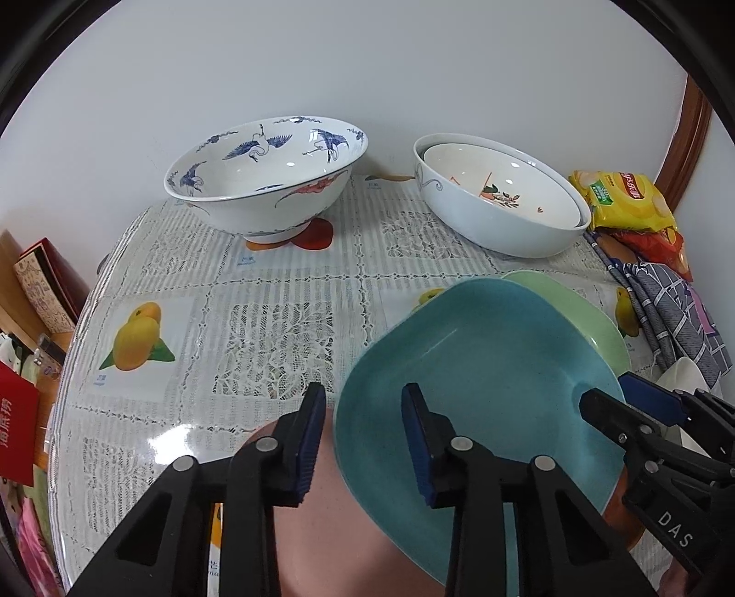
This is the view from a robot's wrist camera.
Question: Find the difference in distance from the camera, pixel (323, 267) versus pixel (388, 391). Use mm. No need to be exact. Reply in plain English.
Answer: It's 97 mm deeper.

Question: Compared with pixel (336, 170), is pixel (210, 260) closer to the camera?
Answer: No.

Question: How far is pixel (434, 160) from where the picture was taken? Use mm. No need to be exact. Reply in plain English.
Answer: That's 265 mm.

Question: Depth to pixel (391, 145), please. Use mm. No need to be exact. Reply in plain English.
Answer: 301 mm.

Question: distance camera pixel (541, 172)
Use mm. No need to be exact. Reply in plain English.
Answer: That's 259 mm.

